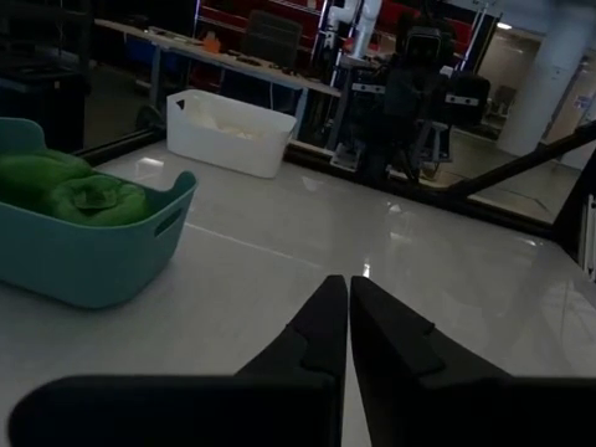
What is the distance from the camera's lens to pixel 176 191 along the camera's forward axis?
0.391m

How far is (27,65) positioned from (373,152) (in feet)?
7.787

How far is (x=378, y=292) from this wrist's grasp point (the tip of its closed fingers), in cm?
1.7

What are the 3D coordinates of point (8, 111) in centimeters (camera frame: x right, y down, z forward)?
(-148.8, -57.7, 212.2)

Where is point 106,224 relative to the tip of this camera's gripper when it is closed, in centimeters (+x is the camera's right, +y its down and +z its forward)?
(-15.3, -2.0, 18.6)

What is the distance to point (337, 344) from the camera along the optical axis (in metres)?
0.067

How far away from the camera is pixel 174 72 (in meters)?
3.562

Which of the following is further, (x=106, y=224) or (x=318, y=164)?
(x=318, y=164)

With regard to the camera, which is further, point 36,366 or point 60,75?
point 60,75

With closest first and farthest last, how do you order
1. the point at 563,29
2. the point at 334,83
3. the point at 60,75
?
the point at 60,75, the point at 334,83, the point at 563,29

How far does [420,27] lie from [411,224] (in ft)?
0.949

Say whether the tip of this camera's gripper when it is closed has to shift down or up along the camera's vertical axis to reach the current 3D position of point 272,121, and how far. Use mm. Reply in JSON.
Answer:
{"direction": "up", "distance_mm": 204}

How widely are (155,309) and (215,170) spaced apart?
0.348m

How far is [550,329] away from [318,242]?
0.295 m

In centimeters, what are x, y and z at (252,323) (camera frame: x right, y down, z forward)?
(-3.9, 8.7, 35.2)

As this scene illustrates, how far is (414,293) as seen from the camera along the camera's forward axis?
459mm

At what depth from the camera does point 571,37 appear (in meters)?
3.458

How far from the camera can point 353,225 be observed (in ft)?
1.931

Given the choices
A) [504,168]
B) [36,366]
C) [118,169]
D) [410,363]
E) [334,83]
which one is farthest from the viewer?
[334,83]

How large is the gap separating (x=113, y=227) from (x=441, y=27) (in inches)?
19.64

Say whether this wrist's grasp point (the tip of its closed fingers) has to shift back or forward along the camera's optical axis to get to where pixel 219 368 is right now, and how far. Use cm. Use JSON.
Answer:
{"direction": "forward", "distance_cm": 19.0}

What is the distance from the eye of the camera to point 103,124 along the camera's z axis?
9.579ft

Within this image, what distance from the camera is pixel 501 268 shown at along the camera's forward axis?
0.576 m

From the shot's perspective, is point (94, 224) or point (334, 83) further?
point (334, 83)

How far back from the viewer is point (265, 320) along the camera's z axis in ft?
1.177

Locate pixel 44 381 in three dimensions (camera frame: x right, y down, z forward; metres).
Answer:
(-0.159, 0.099, 0.256)

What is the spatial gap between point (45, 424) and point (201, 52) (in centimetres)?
341.1
